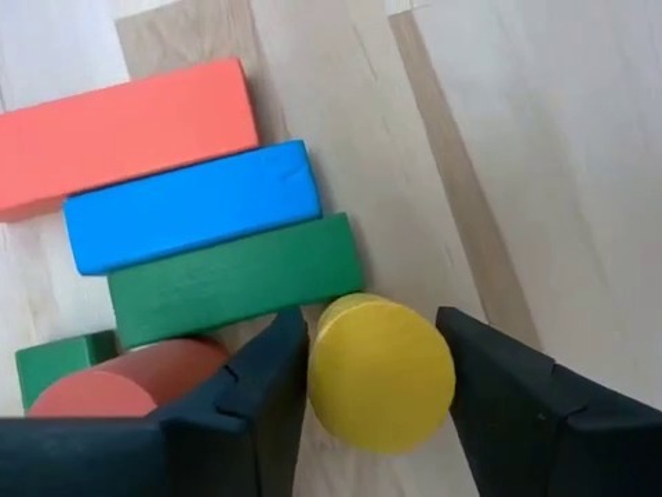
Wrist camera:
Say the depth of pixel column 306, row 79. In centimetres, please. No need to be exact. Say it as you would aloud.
fifteen centimetres
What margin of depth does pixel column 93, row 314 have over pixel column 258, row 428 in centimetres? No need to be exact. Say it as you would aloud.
nine centimetres
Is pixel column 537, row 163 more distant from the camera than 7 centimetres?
yes
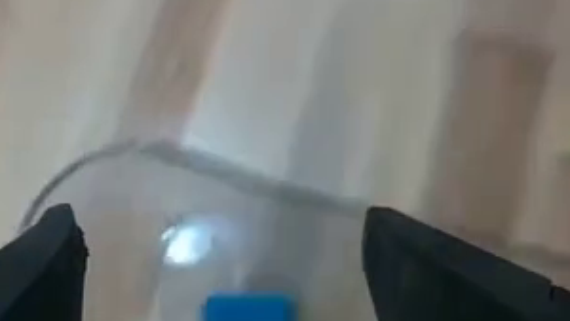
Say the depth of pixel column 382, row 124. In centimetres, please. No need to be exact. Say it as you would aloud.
twenty-six centimetres
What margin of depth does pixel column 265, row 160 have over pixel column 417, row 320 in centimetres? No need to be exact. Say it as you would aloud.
sixteen centimetres
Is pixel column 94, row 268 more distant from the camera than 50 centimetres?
no
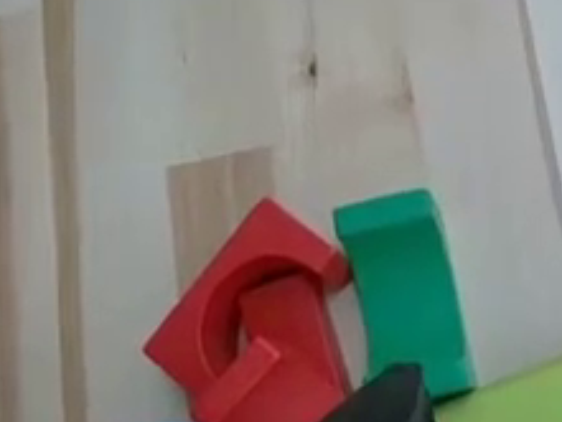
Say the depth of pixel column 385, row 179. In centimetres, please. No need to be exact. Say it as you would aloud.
twenty-eight centimetres
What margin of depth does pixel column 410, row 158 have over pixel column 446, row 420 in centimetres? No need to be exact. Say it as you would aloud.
four centimetres
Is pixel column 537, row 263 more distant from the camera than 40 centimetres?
no
